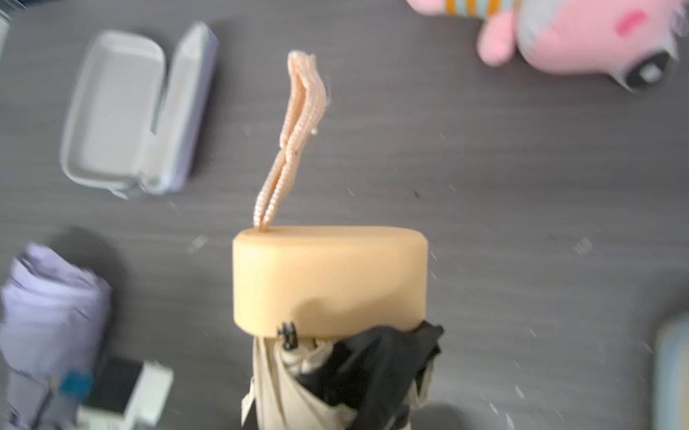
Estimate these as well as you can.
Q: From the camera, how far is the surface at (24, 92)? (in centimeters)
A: About 50.6 centimetres.
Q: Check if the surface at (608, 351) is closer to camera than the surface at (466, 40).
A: Yes
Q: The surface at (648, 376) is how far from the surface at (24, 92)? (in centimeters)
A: Roughly 78.7 centimetres.
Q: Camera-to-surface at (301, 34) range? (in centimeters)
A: The camera is 38.3 centimetres from the surface at (301, 34).
